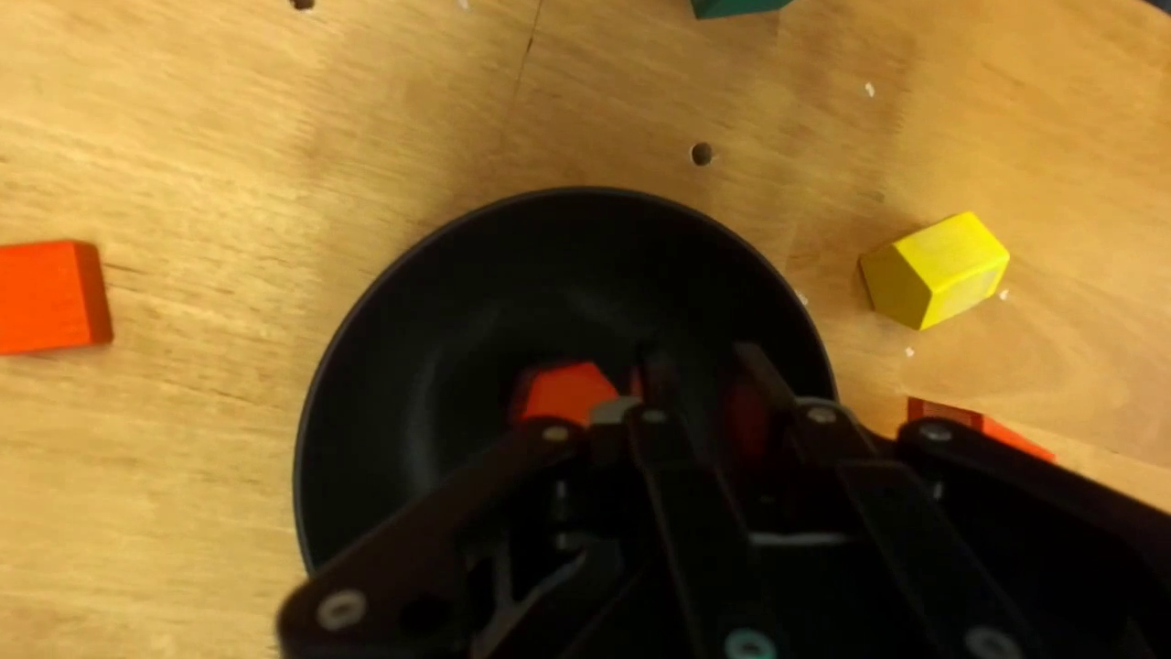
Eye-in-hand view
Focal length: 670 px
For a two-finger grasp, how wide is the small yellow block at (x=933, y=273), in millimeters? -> My estimate is 38 millimeters.
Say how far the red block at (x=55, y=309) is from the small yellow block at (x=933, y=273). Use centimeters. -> It's about 31.3 centimeters.
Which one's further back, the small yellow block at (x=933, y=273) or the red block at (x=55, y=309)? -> The small yellow block sits farther back.
